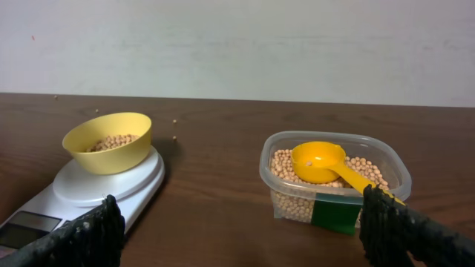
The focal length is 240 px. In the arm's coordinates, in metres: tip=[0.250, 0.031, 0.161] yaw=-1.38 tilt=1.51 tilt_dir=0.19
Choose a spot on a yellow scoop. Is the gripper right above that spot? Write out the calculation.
Yellow scoop: pixel (314, 159)
Going straight down, the gripper lands: below the image
Offset right in the image ≈ 0.098 m
Offset up in the image ≈ 0.193 m
Image right, in the arm's axes = (cos(yaw), sin(yaw)) = (cos(-1.38), sin(-1.38)) = (0.190, -0.982)
Image up, in the arm's axes = (-sin(yaw), cos(yaw)) = (0.982, 0.190)
Move = offset right × image right + offset up × image up = 0.098 × (0.190, -0.982) + 0.193 × (0.982, 0.190) = (0.208, -0.060) m
Goal = tip + move = (0.250, 0.031) + (0.208, -0.060) = (0.458, -0.029) m
Distance to move = √(0.208² + (-0.060)²) = 0.216 m
Lined up (within 0.02 m)? 0.216 ≥ 0.02, so no
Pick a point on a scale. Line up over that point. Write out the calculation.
Scale: pixel (78, 190)
Going straight down, the gripper lands: below the image
Offset right in the image ≈ -0.205 m
Offset up in the image ≈ 0.165 m
Image right, in the arm's axes = (cos(yaw), sin(yaw)) = (cos(-1.38), sin(-1.38)) = (0.190, -0.982)
Image up, in the arm's axes = (-sin(yaw), cos(yaw)) = (0.982, 0.190)
Move = offset right × image right + offset up × image up = -0.205 × (0.190, -0.982) + 0.165 × (0.982, 0.190) = (0.123, 0.233) m
Goal = tip + move = (0.250, 0.031) + (0.123, 0.233) = (0.373, 0.264) m
Distance to move = √(0.123² + 0.233²) = 0.263 m
Lined up before the move (within 0.02 m)? 0.263 ≥ 0.02, so no
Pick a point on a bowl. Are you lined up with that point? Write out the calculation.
Bowl: pixel (111, 162)
Going straight down, the gripper lands: below the image
Offset right in the image ≈ -0.160 m
Offset up in the image ≈ 0.182 m
Image right, in the arm's axes = (cos(yaw), sin(yaw)) = (cos(-1.38), sin(-1.38)) = (0.190, -0.982)
Image up, in the arm's axes = (-sin(yaw), cos(yaw)) = (0.982, 0.190)
Move = offset right × image right + offset up × image up = -0.160 × (0.190, -0.982) + 0.182 × (0.982, 0.190) = (0.148, 0.192) m
Goal = tip + move = (0.250, 0.031) + (0.148, 0.192) = (0.398, 0.223) m
Distance to move = √(0.148² + 0.192²) = 0.242 m
Lined up (within 0.02 m)? 0.242 ≥ 0.02, so no
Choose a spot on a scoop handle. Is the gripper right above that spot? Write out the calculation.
Scoop handle: pixel (358, 182)
Going straight down, the gripper lands: below the image
Offset right in the image ≈ 0.120 m
Offset up in the image ≈ 0.121 m
Image right, in the arm's axes = (cos(yaw), sin(yaw)) = (cos(-1.38), sin(-1.38)) = (0.190, -0.982)
Image up, in the arm's axes = (-sin(yaw), cos(yaw)) = (0.982, 0.190)
Move = offset right × image right + offset up × image up = 0.120 × (0.190, -0.982) + 0.121 × (0.982, 0.190) = (0.142, -0.095) m
Goal = tip + move = (0.250, 0.031) + (0.142, -0.095) = (0.392, -0.064) m
Distance to move = √(0.142² + (-0.095)²) = 0.171 m
Lined up (within 0.02 m)? 0.171 ≥ 0.02, so no
